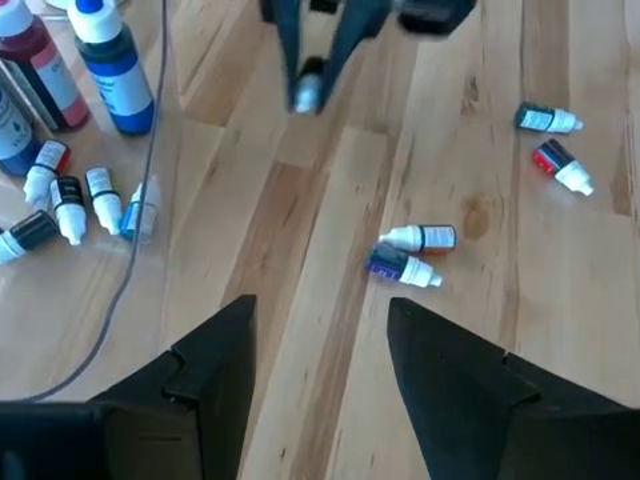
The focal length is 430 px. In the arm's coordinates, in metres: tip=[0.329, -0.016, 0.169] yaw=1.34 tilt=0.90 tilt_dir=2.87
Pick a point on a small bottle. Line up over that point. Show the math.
Small bottle: at (35, 231)
Going straight down, the gripper lands at: (295, 425)
Gap right in the picture ≈ -0.170 m
Gap up in the picture ≈ 0.111 m
Picture right, in the arm's axes = (cos(yaw), sin(yaw)) = (cos(1.34), sin(1.34)) = (0.229, 0.973)
Picture up, in the arm's axes = (-sin(yaw), cos(yaw)) = (-0.973, 0.229)
Move = gap right * picture right + gap up * picture up = -0.170 * (0.229, 0.973) + 0.111 * (-0.973, 0.229) = (-0.147, -0.140) m
New position = tip + move = (0.329, -0.016) + (-0.147, -0.140) = (0.182, -0.156) m
Distance to move = sqrt((-0.147)^2 + (-0.140)^2) = 0.203 m
Lined up before the move (within 0.02 m)? 0.203 >= 0.02, so no
